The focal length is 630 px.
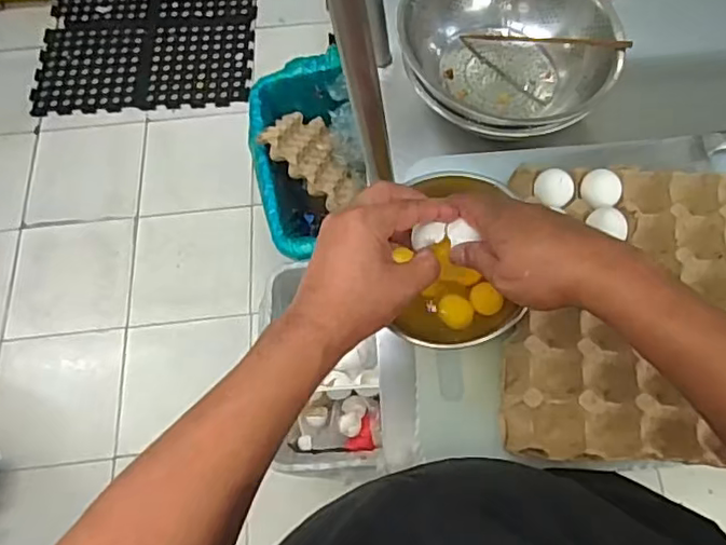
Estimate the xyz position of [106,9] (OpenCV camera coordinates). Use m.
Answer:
(-0.779, -0.817, 2.004)

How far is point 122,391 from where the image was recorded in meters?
1.60

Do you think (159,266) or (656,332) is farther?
(159,266)

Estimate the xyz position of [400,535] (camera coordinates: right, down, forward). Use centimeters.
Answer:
(1.9, 11.6, 28.9)

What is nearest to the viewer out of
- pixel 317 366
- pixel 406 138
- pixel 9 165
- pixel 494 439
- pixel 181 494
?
pixel 181 494

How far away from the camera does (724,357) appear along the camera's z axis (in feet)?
1.19

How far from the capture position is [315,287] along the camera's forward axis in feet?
1.51

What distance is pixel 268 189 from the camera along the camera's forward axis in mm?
1254

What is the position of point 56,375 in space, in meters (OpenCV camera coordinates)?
(-0.706, 0.234, 1.608)

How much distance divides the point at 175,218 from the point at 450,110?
1215mm

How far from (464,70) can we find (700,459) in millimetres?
481

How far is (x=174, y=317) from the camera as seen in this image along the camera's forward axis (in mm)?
1646

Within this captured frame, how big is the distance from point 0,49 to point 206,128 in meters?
0.67

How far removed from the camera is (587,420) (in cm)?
55.3

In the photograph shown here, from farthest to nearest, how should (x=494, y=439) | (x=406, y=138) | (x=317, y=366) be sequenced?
1. (x=406, y=138)
2. (x=494, y=439)
3. (x=317, y=366)

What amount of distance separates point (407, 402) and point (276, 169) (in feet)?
2.42

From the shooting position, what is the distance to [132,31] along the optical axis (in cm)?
196.7

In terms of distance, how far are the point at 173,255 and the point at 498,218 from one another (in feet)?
4.41

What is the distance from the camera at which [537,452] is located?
21.14 inches

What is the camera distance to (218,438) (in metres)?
0.40

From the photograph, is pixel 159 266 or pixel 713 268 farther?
pixel 159 266

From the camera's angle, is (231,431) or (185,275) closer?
(231,431)

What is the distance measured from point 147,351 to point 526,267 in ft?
4.44
